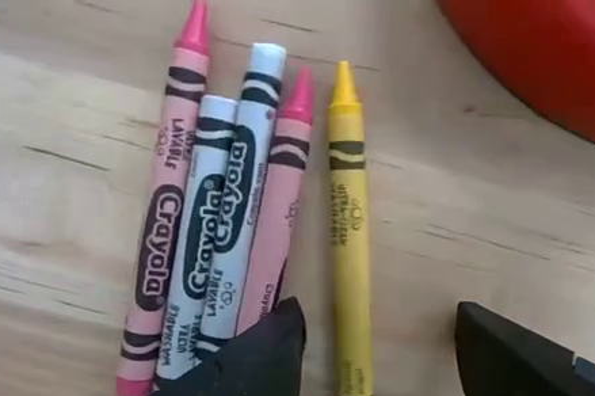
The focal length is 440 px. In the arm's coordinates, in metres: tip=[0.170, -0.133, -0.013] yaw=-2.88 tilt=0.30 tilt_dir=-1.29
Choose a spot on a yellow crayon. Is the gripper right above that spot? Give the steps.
Yellow crayon: at (350, 205)
Going straight down, the gripper lands at: (383, 317)
Error right in the picture ≈ -0.008 m
Error up in the picture ≈ 0.028 m
Picture right, in the arm's axes = (cos(yaw), sin(yaw)) = (cos(-2.88), sin(-2.88)) = (-0.966, -0.259)
Picture up, in the arm's axes = (-sin(yaw), cos(yaw)) = (0.259, -0.966)
Move = error right × picture right + error up × picture up = -0.008 × (-0.966, -0.259) + 0.028 × (0.259, -0.966) = (0.015, -0.025) m
New position = tip + move = (0.170, -0.133) + (0.015, -0.025) = (0.185, -0.158) m
Distance to move = √(0.015² + (-0.025)²) = 0.029 m
Lined up (within 0.02 m)? 0.029 ≥ 0.02, so no
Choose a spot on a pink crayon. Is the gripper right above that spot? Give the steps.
Pink crayon: at (187, 73)
Going straight down, the gripper lands at: (383, 317)
Error right in the picture ≈ -0.046 m
Error up in the picture ≈ 0.058 m
Picture right, in the arm's axes = (cos(yaw), sin(yaw)) = (cos(-2.88), sin(-2.88)) = (-0.966, -0.259)
Picture up, in the arm's axes = (-sin(yaw), cos(yaw)) = (0.259, -0.966)
Move = error right × picture right + error up × picture up = -0.046 × (-0.966, -0.259) + 0.058 × (0.259, -0.966) = (0.059, -0.044) m
New position = tip + move = (0.170, -0.133) + (0.059, -0.044) = (0.229, -0.177) m
Distance to move = √(0.059² + (-0.044)²) = 0.074 m
Lined up (within 0.02 m)? 0.074 ≥ 0.02, so no
